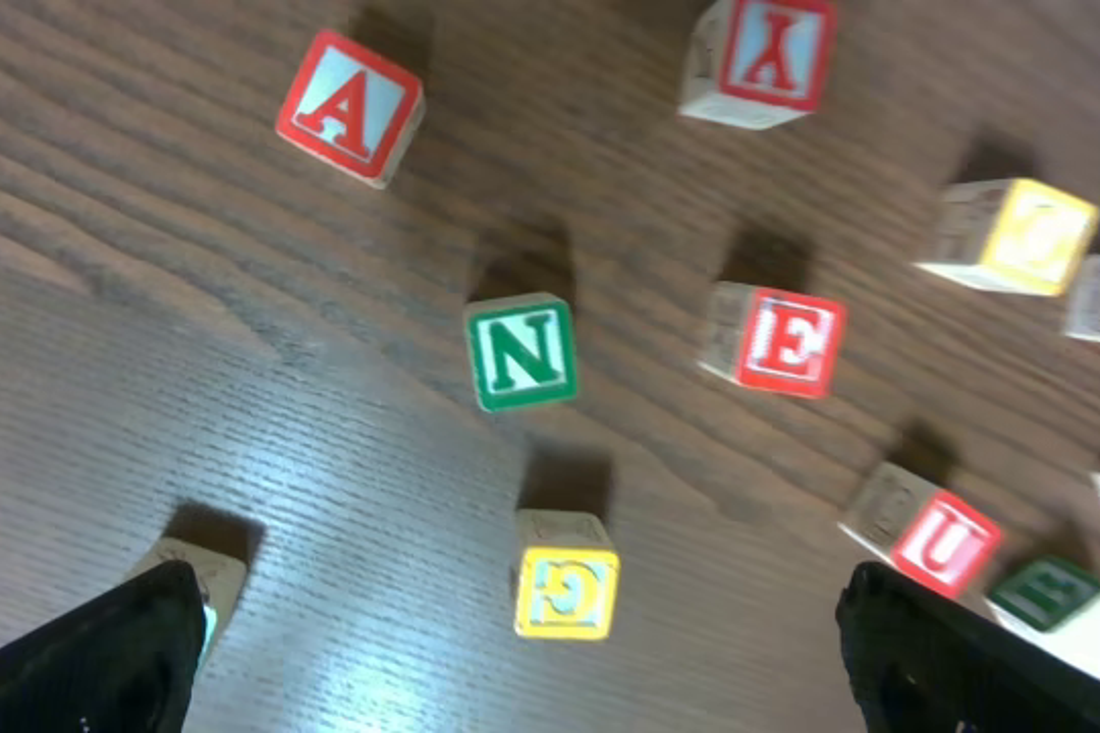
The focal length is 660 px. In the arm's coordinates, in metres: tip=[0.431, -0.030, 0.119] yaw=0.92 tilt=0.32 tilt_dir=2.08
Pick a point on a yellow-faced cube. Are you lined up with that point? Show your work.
Yellow-faced cube: pixel (567, 583)
Spot straight below the gripper: (462, 402)
Error right in the image ≈ 0.032 m
Error up in the image ≈ -0.051 m
Image right, in the arm's axes = (cos(yaw), sin(yaw)) = (cos(0.92), sin(0.92)) = (0.606, 0.796)
Image up, in the arm's axes = (-sin(yaw), cos(yaw)) = (-0.796, 0.606)
Move = error right · image right + error up · image up = 0.032 · (0.606, 0.796) + (-0.051) · (-0.796, 0.606) = (0.060, -0.005) m
Goal = tip + move = (0.431, -0.030) + (0.060, -0.005) = (0.491, -0.035) m
Length of the move = √(0.060² + (-0.005)²) = 0.060 m
Lined up (within 0.02 m)? 0.060 ≥ 0.02, so no
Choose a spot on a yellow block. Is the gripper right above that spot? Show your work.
Yellow block: pixel (1043, 227)
Spot straight below the gripper: (462, 402)
Error right in the image ≈ 0.177 m
Error up in the image ≈ 0.060 m
Image right, in the arm's axes = (cos(yaw), sin(yaw)) = (cos(0.92), sin(0.92)) = (0.606, 0.796)
Image up, in the arm's axes = (-sin(yaw), cos(yaw)) = (-0.796, 0.606)
Move = error right · image right + error up · image up = 0.177 · (0.606, 0.796) + 0.060 · (-0.796, 0.606) = (0.060, 0.177) m
Goal = tip + move = (0.431, -0.030) + (0.060, 0.177) = (0.491, 0.147) m
Length of the move = √(0.060² + 0.177²) = 0.187 m
Lined up (within 0.02 m)? 0.187 ≥ 0.02, so no
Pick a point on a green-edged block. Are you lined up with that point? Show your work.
Green-edged block: pixel (518, 326)
Spot straight below the gripper: (462, 402)
Error right in the image ≈ 0.015 m
Error up in the image ≈ 0.029 m
Image right, in the arm's axes = (cos(yaw), sin(yaw)) = (cos(0.92), sin(0.92)) = (0.606, 0.796)
Image up, in the arm's axes = (-sin(yaw), cos(yaw)) = (-0.796, 0.606)
Move = error right · image right + error up · image up = 0.015 · (0.606, 0.796) + 0.029 · (-0.796, 0.606) = (-0.014, 0.030) m
Goal = tip + move = (0.431, -0.030) + (-0.014, 0.030) = (0.417, 0.000) m
Length of the move = √((-0.014)² + 0.030²) = 0.033 m
Lined up (within 0.02 m)? 0.033 ≥ 0.02, so no
